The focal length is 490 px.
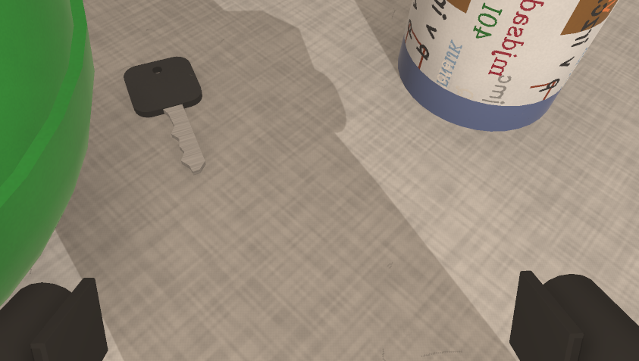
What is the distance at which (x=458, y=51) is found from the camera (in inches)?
6.93

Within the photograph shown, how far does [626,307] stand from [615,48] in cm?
13.6

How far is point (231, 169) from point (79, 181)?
53 millimetres

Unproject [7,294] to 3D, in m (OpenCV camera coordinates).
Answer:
(-0.071, 0.026, 0.113)

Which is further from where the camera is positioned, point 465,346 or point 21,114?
point 21,114

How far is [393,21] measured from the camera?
237mm

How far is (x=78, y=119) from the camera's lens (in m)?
0.11

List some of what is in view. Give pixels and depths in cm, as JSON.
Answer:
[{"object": "key", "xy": [169, 101], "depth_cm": 19.4}]

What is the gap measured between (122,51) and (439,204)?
14.8 centimetres

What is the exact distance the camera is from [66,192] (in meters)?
0.12

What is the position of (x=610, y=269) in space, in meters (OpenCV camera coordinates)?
(0.099, 0.030, 0.168)

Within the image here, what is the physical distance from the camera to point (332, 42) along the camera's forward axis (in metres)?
0.23

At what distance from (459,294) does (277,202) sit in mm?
68

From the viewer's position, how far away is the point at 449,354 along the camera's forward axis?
148mm

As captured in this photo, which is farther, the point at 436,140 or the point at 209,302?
the point at 436,140

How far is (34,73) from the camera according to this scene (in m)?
0.17

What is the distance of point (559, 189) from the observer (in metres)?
0.19

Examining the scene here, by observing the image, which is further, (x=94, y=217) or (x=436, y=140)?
(x=436, y=140)
